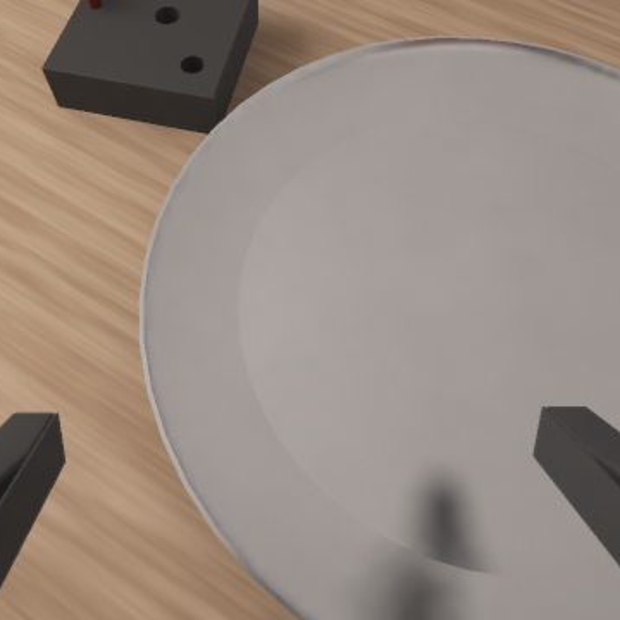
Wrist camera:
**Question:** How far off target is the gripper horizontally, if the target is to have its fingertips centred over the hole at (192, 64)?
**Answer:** 15.7 cm

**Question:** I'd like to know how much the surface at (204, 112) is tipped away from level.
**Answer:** 90 deg

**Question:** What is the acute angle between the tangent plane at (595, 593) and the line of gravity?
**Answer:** 76 deg

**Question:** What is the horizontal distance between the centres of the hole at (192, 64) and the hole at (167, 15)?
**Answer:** 3.1 cm

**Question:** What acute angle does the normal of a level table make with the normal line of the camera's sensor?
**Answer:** 26 deg

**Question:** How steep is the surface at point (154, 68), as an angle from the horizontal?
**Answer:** 0 deg

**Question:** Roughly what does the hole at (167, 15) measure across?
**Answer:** 1.1 cm

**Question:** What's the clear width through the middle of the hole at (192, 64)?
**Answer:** 1.0 cm

